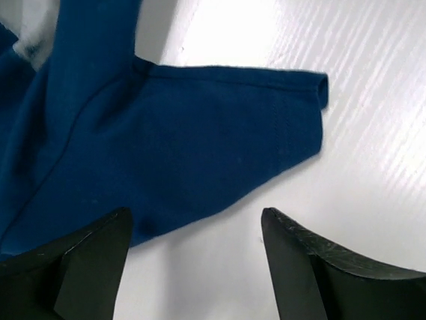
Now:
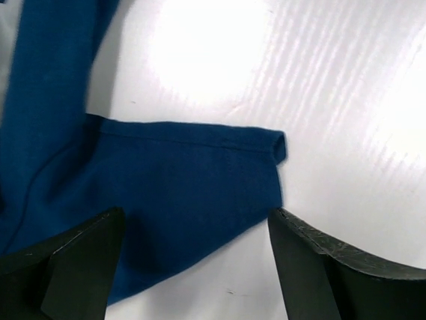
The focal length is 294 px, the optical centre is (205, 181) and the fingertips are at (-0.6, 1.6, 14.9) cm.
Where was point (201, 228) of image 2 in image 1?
[240, 168]
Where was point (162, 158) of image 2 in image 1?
[207, 99]
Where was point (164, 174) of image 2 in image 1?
[208, 113]
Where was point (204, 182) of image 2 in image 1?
[247, 122]
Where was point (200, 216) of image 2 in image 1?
[239, 156]
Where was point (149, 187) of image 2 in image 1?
[193, 126]
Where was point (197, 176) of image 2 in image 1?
[240, 116]
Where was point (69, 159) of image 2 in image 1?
[119, 93]
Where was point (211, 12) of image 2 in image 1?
out of view
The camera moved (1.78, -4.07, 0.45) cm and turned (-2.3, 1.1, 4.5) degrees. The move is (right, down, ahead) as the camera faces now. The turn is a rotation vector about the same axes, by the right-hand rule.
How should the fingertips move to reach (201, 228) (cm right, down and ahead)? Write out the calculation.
In image 1: (240, 168)
Lens distortion: small
With the camera's turn undone = (240, 168) rotated by (2.3, -1.1, -4.5) degrees = (233, 154)
Disparity in y = 154 - 228 = -74 px
Pixels from centre = 154 - 181 = -27 px
Depth = (focal length * move down - pixels from centre * move ahead) / disparity = (294 * (-4.07) - (-27) * 0.45) / (-74) = (-1196.58 - (-12.15)) / (-74) = -1184.43 / (-74) = 16.0 cm
Right of the camera = (x - centre x) * depth / focal length = (201 - 205) * 16.0 / 294 = -0.2 cm
Down from the camera = (y - centre y) * depth / focal length = (228 - 181) * 16.0 / 294 = 2.6 cm
Offset = (right, down, depth) - fingertips = (-0.2, 2.6, 16.0) - (-0.6, 1.6, 14.9) = (0.4, 1.0, 1.1) cm
Is that point where the fingertips would close? maybe
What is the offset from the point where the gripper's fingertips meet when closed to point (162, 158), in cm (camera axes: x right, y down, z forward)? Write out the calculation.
In image 1: (207, 99)
Lens distortion: small
With the camera's turn undone = (207, 99) rotated by (2.3, -1.1, -4.5) degrees = (194, 86)
Disparity in y = 86 - 158 = -72 px
Pixels from centre = 86 - 181 = -95 px
Depth = (focal length * move down - pixels from centre * move ahead) / disparity = (294 * (-4.07) - (-95) * 0.45) / (-72) = (-1196.58 - (-42.75)) / (-72) = -1153.83 / (-72) = 16.0 cm
Right of the camera = (x - centre x) * depth / focal length = (162 - 205) * 16.0 / 294 = -2.3 cm
Down from the camera = (y - centre y) * depth / focal length = (158 - 181) * 16.0 / 294 = -1.3 cm
Offset = (right, down, depth) - fingertips = (-2.3, -1.3, 16.0) - (-0.6, 1.6, 14.9) = (-1.7, -2.9, 1.1) cm
Is that point where the fingertips would close? no
